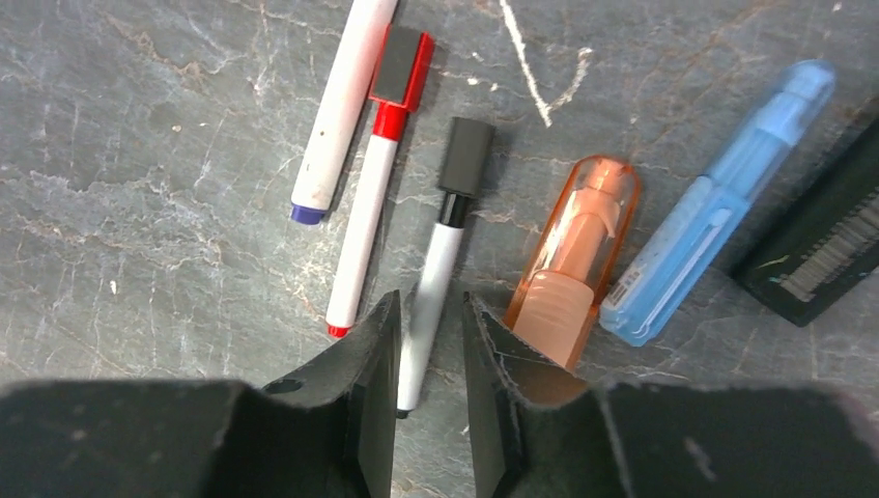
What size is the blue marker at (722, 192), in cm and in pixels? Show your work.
True span ≈ 8.4 cm
Opposite edges: (618, 334), (820, 60)
Span in the image = √((820 − 618)² + (334 − 60)²) = 340 px
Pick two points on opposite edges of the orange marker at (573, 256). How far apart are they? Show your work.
True span ≈ 2.3 cm
Opposite edges: (539, 242), (610, 271)
Span in the image = √((610 − 539)² + (271 − 242)²) = 77 px
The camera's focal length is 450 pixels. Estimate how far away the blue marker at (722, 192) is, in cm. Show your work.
Distance from the camera = focal length × true span / span in the image = 450 × 8.4 / 340 = 11.1 cm
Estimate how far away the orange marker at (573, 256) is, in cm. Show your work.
Distance from the camera = focal length × true span / span in the image = 450 × 2.3 / 77 = 13.4 cm
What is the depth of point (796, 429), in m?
0.03
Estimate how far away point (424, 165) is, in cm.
15.0
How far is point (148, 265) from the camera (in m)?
0.18
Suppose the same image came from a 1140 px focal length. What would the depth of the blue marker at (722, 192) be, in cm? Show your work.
Distance from the camera = focal length × true span / span in the image = 1140 × 8.4 / 340 = 28.2 cm
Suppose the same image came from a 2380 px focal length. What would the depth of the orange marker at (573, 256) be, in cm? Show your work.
Distance from the camera = focal length × true span / span in the image = 2380 × 2.3 / 77 = 71.1 cm
